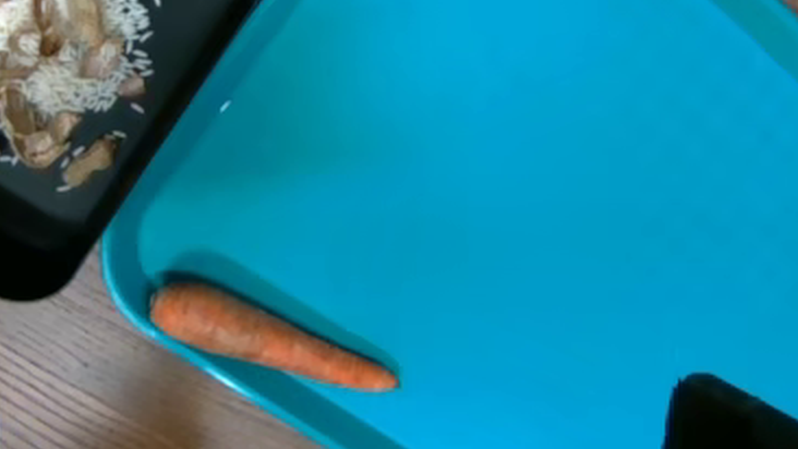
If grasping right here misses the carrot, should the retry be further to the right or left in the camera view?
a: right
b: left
b
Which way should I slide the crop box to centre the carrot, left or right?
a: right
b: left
b
